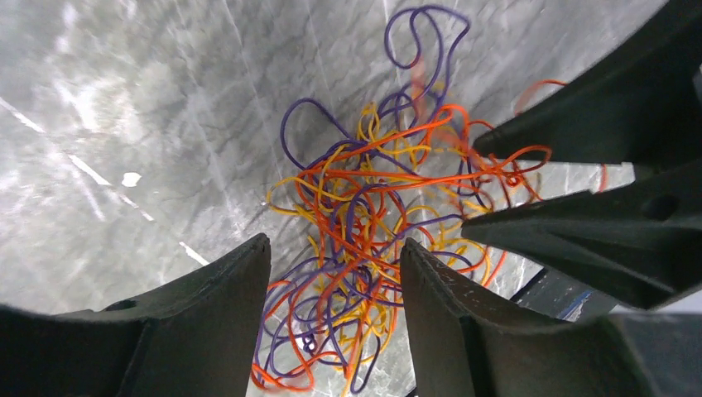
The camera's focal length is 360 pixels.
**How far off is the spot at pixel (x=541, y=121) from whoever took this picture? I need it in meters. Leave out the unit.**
0.167

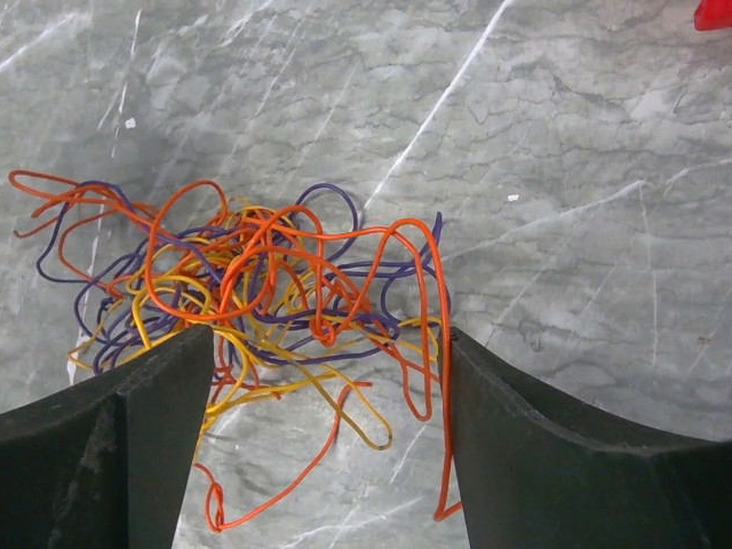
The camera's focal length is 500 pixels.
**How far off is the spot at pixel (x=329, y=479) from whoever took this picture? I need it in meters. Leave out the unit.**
0.228

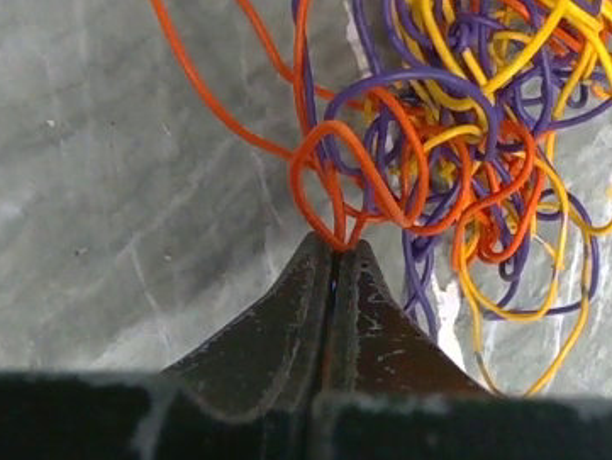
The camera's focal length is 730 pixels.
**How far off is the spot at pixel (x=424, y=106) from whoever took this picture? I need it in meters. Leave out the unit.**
0.159

